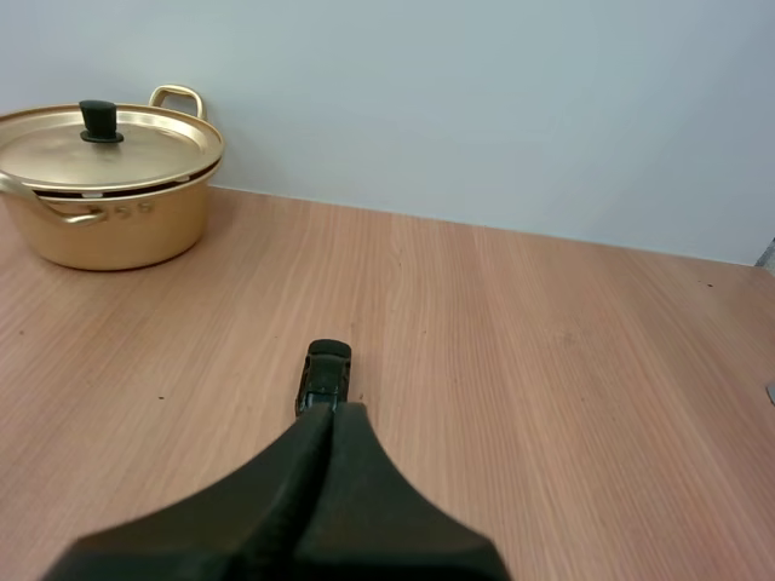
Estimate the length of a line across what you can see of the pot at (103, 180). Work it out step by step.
True size ≈ 11.7 cm
Edge pixels: (100, 102), (129, 267)
Size in pixels = sqrt((129 - 100)^2 + (267 - 102)^2) = 168 px
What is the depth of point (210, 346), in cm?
29.7
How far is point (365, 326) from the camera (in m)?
0.336
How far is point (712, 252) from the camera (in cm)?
50.8
